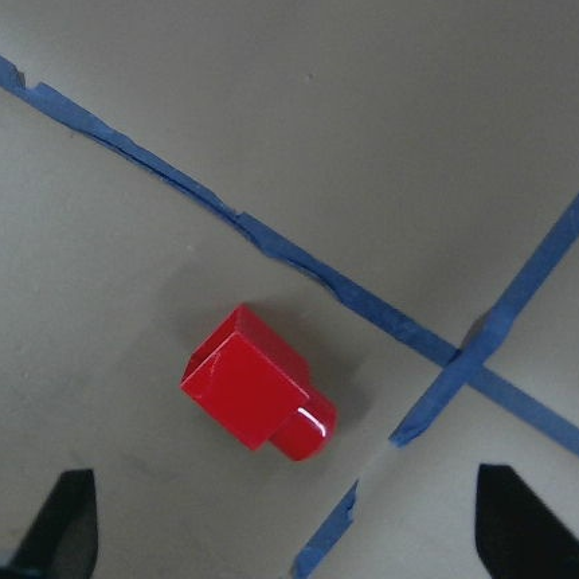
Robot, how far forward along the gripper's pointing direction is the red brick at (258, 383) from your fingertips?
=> About 5.8 centimetres
